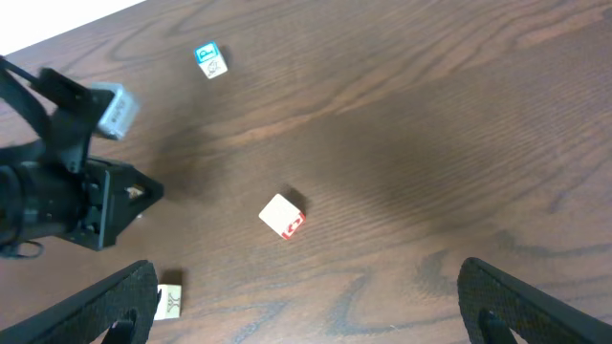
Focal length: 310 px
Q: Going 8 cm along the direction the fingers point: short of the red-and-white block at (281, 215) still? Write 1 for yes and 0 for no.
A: 1
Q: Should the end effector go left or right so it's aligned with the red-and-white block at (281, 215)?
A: Left.
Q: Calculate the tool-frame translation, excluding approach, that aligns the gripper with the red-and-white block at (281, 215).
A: Left: 2.2 cm, down: 9.3 cm.
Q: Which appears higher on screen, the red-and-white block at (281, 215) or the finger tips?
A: The red-and-white block at (281, 215).
